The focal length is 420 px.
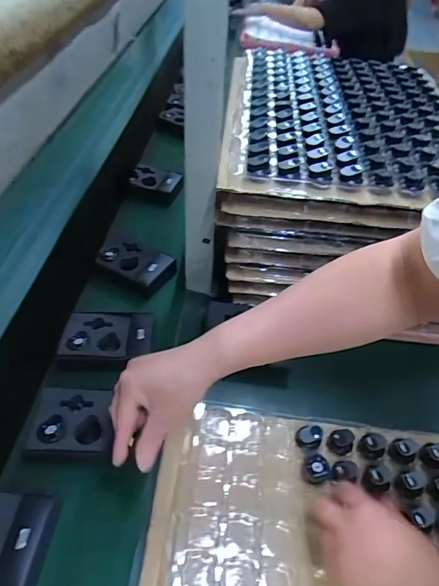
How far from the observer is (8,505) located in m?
0.412

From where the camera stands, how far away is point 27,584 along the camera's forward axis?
1.229ft

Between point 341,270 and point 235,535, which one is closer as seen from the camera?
point 341,270

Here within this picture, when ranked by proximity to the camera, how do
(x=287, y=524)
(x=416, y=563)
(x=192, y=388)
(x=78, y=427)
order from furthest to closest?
1. (x=78, y=427)
2. (x=287, y=524)
3. (x=192, y=388)
4. (x=416, y=563)

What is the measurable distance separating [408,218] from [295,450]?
1.005 ft

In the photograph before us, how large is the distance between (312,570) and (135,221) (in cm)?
60.9

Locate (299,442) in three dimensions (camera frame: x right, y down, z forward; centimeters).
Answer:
(9.3, 17.4, 48.7)

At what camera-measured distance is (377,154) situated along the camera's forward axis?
555mm

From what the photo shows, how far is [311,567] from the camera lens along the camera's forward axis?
1.327ft

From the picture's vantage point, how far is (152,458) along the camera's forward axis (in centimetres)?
38.5

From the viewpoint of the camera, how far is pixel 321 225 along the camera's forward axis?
51.3 centimetres

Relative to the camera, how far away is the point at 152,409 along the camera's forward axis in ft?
1.265

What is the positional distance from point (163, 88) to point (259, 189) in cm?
93.9

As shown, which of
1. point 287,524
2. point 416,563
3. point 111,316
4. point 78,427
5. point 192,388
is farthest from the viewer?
point 111,316

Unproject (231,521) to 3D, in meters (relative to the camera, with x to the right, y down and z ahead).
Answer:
(0.013, 0.234, 0.430)

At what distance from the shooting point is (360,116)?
637 millimetres

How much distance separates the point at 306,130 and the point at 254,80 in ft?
0.675

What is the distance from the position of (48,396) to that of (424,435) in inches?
17.89

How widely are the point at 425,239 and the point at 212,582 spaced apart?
1.173ft

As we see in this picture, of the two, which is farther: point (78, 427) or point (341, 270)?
point (78, 427)

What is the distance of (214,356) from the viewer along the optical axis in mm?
382

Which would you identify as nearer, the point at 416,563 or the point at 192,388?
the point at 416,563

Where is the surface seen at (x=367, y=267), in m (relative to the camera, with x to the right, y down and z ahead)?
(0.130, -0.022, 0.368)
